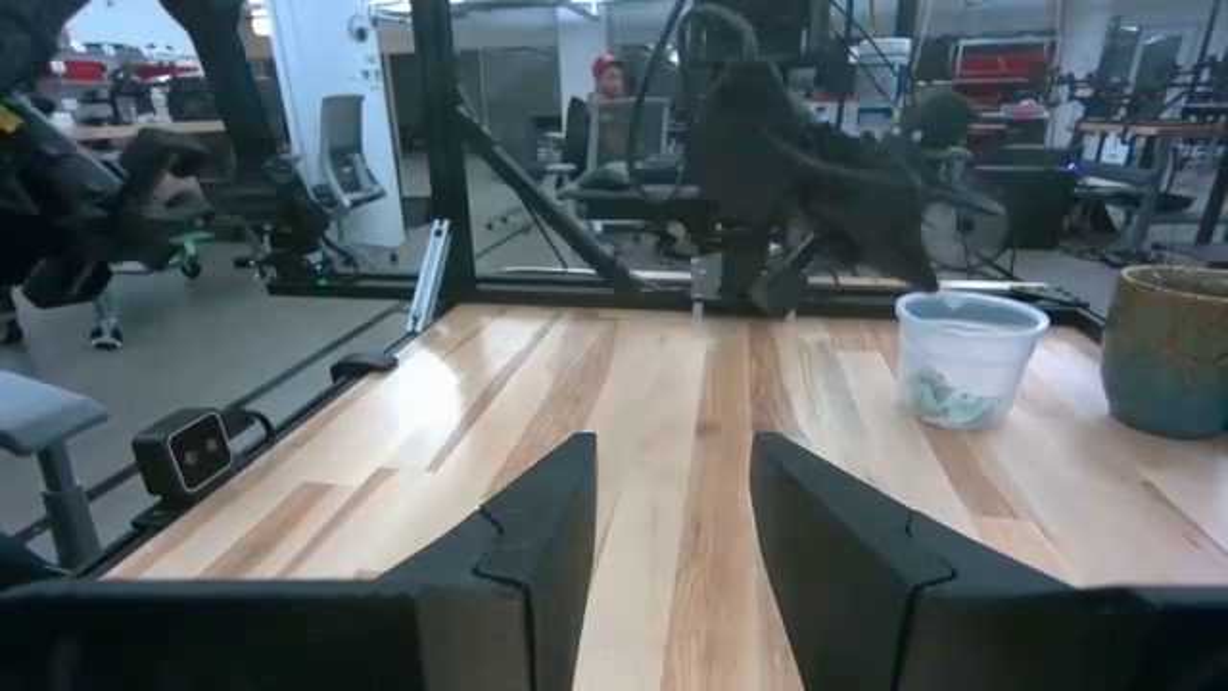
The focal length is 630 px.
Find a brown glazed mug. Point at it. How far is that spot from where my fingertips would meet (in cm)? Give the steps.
Where the fingertips would meet: at (674, 454), depth ≈ 10.9 cm
Brown glazed mug: at (1165, 329), depth ≈ 44.1 cm
Forward = object depth - fingertip depth = 44.1 - 10.9 = 33.2 cm
Right of the fingertips ≈ 38.3 cm
Down from the fingertips ≈ -3.2 cm
Total distance = √(forward² + right² + down²) = √(33.2² + 38.3² + (-3.2)²) = 50.8 cm
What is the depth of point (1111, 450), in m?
0.458
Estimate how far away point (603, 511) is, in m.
0.398
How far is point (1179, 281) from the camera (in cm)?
49.1
